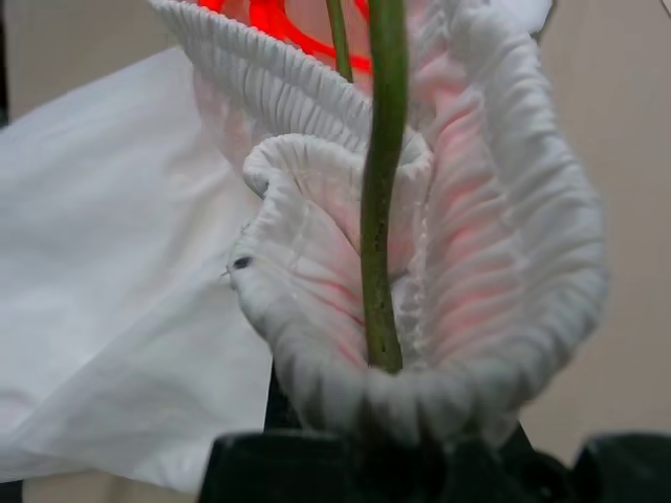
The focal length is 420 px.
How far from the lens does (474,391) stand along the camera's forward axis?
0.239ft

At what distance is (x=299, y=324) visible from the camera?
0.084m

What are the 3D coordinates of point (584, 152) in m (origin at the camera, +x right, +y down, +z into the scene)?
(0.125, -0.049, 0.202)

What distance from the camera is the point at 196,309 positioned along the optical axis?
0.575 ft

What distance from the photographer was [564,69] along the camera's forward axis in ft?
0.734

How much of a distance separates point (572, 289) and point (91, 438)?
0.568 ft

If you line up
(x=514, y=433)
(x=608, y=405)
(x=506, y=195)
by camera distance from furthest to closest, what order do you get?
1. (x=608, y=405)
2. (x=506, y=195)
3. (x=514, y=433)

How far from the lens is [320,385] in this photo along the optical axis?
72 mm

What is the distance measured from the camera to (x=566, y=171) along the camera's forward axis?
95 millimetres

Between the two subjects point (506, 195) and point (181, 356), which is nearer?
point (506, 195)

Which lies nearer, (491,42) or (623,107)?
(491,42)

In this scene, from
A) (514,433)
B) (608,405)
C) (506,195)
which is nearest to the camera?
(514,433)

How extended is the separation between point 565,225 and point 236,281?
73 millimetres

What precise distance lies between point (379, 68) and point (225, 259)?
0.131 metres

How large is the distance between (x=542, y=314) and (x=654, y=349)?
0.131 m

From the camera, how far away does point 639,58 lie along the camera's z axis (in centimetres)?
22.5

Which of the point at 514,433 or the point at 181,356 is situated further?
the point at 181,356

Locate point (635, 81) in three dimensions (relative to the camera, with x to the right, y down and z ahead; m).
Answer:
(0.164, -0.091, 0.220)

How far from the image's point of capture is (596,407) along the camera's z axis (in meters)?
0.167

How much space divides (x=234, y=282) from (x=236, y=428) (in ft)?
0.305

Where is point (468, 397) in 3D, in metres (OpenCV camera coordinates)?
(0.024, 0.026, 0.072)

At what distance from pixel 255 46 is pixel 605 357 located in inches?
7.13

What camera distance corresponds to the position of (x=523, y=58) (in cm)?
10.1
